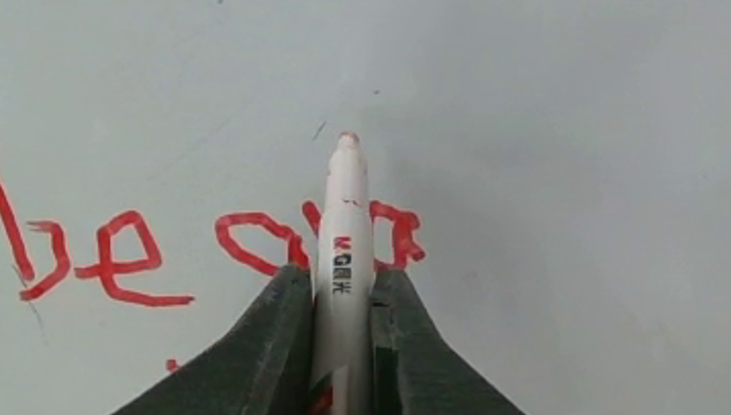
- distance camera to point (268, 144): 0.21 m.
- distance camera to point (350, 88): 0.20 m.
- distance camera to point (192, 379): 0.10 m.
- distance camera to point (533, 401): 0.25 m.
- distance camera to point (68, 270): 0.23 m.
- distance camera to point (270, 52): 0.20 m.
